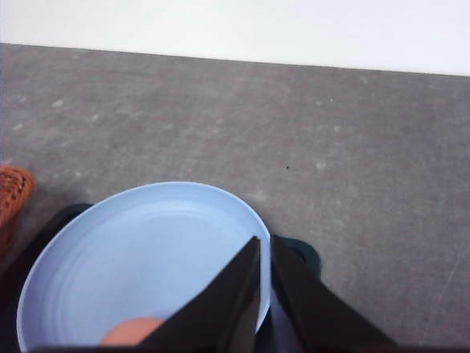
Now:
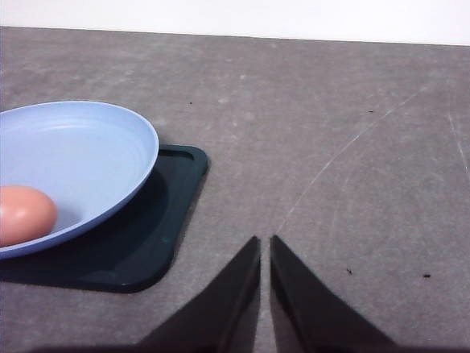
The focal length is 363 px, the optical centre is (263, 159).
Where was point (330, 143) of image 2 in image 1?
[450, 239]
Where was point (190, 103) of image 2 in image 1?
[287, 168]
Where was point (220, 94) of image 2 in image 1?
[317, 155]
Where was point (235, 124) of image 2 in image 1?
[339, 203]
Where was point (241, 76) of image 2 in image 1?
[336, 129]
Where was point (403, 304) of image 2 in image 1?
out of view
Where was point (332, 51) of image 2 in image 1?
[432, 91]
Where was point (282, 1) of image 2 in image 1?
[377, 32]
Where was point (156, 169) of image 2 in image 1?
hidden
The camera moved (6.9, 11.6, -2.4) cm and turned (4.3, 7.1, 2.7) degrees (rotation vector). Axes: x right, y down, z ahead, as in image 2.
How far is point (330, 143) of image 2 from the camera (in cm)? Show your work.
In image 1: (450, 239)
Lens distortion: small
With the camera's turn undone = (450, 239) rotated by (-4.3, -7.1, -2.7) degrees = (403, 255)
Parallax in y = 255 − 143 = 112 px
Pixels from centre = 255 − 159 = 96 px
Depth = (focal length × move down − pixels from centre × move ahead) / parallax = (363 × 11.6 − 96 × (-2.4)) / 112 = (4210.8 − (-230.4)) / 112 = 4441.2 / 112 = 39.7 cm
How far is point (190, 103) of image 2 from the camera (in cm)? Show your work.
In image 1: (287, 168)
Lens distortion: small
With the camera's turn undone = (287, 168) rotated by (-4.3, -7.1, -2.7) degrees = (243, 195)
Parallax in y = 195 − 103 = 92 px
Pixels from centre = 195 − 159 = 36 px
Depth = (focal length × move down − pixels from centre × move ahead) / parallax = (363 × 11.6 − 36 × (-2.4)) / 92 = (4210.8 − (-86.4)) / 92 = 4297.2 / 92 = 46.7 cm
